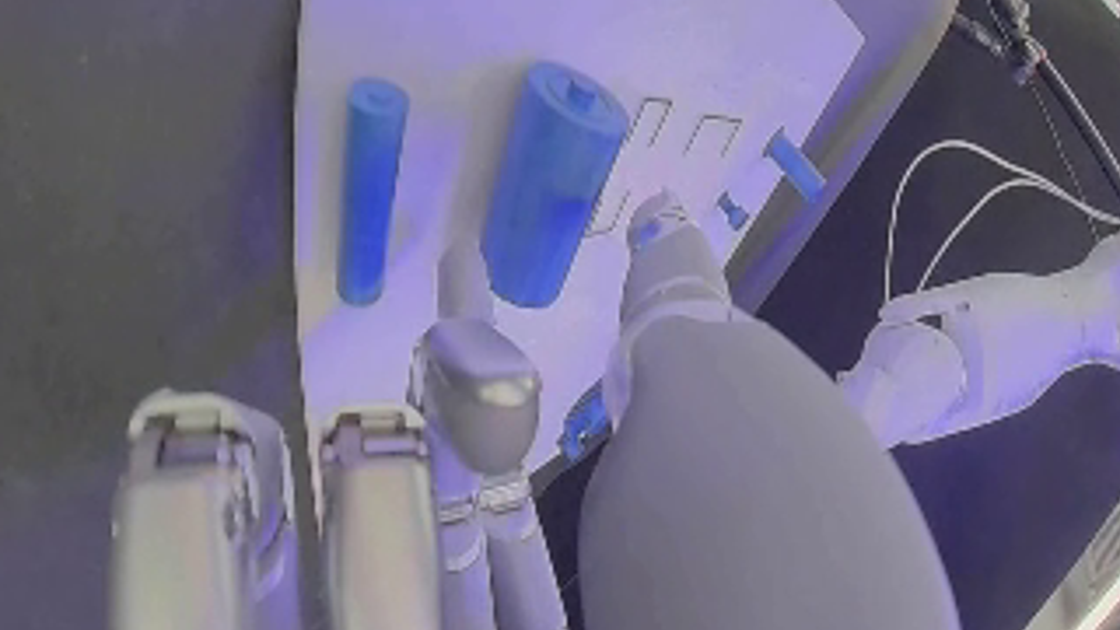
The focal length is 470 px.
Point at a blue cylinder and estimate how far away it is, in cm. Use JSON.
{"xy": [565, 141], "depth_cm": 12.1}
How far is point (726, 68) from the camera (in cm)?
19.7
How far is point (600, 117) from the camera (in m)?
0.124
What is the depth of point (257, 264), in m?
0.111
